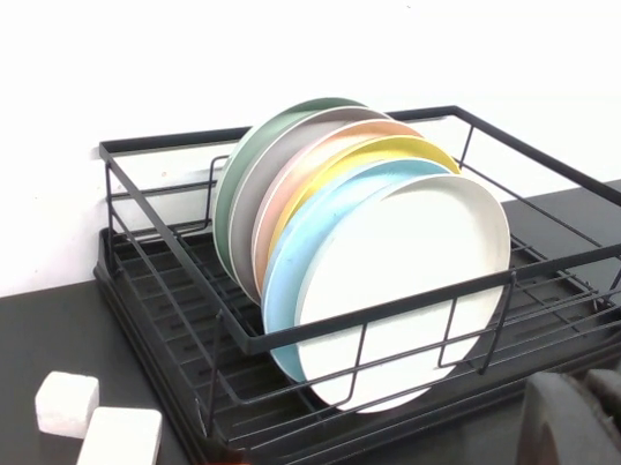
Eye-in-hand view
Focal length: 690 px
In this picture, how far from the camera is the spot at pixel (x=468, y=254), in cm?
~53.0 centimeters

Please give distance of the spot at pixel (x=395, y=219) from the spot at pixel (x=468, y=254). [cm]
~8.1 centimeters

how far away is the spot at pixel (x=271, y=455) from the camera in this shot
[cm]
~48.1 centimeters

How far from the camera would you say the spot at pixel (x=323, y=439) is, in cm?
~49.9 centimeters

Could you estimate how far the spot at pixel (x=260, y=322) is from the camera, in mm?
~612 millimeters

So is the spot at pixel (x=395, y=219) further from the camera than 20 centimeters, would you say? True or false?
true

